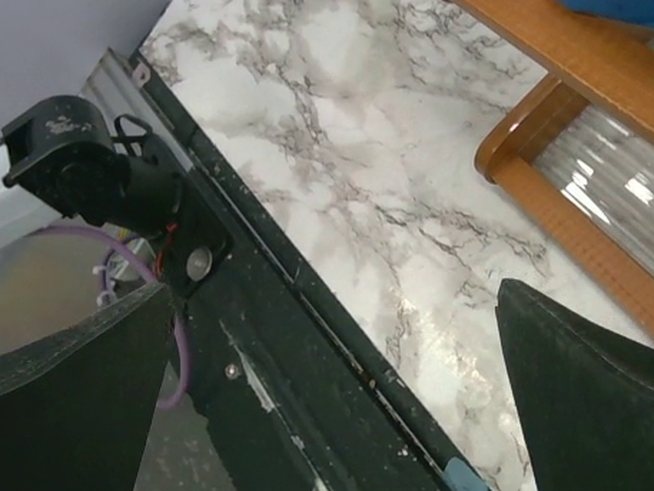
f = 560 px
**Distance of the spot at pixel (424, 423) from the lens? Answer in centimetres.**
It's 35 centimetres away.

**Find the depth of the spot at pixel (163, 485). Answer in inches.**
About 18 inches.

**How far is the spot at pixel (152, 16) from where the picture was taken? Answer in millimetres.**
The depth is 709 millimetres.

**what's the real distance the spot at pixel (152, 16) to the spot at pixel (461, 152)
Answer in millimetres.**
That's roughly 517 millimetres.

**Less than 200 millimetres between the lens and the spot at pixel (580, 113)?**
no

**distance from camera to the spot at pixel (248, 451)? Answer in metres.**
The spot at pixel (248, 451) sits about 0.41 metres away.

